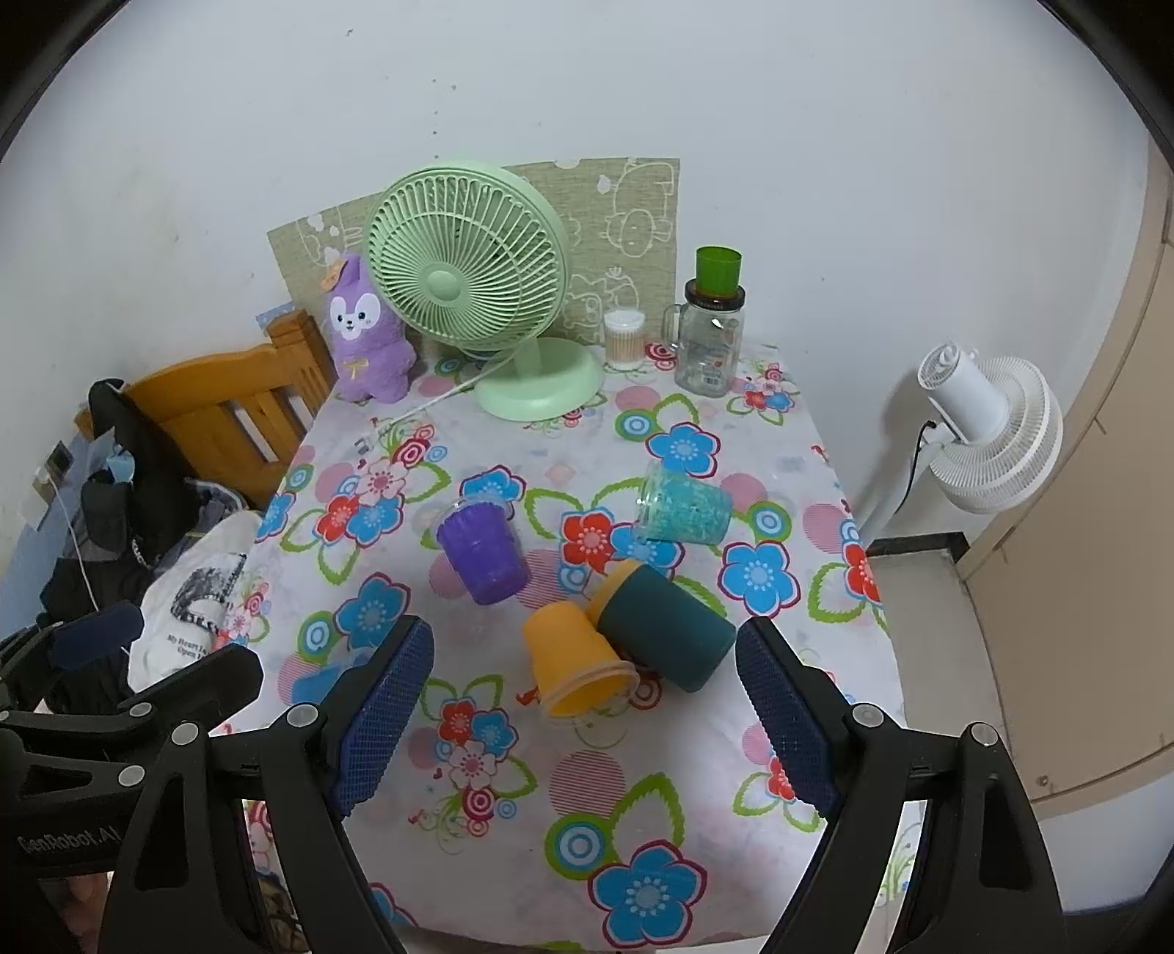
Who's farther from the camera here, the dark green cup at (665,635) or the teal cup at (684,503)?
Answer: The teal cup lies farther out.
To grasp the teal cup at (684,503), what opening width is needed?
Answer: Just about 6.0 centimetres.
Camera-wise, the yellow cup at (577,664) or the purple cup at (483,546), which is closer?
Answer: The yellow cup sits closer.
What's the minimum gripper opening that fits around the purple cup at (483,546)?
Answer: It measures about 6.4 centimetres.
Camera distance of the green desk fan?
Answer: Around 36.0 centimetres.
